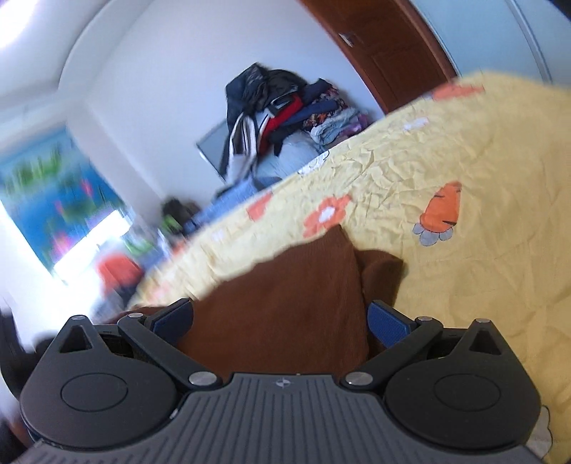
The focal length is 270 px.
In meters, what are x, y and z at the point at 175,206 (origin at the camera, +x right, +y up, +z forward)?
(-1.282, 0.391, 3.007)

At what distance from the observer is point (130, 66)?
2187mm

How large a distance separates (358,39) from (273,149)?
1.297 meters

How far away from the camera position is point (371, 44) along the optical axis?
1.778 metres

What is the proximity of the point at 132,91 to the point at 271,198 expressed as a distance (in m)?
2.853

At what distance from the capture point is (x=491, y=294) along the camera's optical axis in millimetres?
144

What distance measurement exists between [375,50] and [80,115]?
3.452 m

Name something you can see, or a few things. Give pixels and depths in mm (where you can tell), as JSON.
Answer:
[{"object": "brown wooden door", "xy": [385, 46], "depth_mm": 1761}, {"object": "blue poster", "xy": [54, 200]}]

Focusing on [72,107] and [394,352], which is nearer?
[394,352]

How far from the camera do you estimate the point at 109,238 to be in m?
2.316

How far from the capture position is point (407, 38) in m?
1.661

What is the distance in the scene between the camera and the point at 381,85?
1972mm

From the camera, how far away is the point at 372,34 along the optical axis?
1.721 metres

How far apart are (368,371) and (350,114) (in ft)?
7.095

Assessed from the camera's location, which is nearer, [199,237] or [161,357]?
[161,357]

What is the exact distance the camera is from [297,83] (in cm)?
189.3

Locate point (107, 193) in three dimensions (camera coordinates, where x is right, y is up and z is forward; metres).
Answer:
(-1.949, 0.498, 2.480)
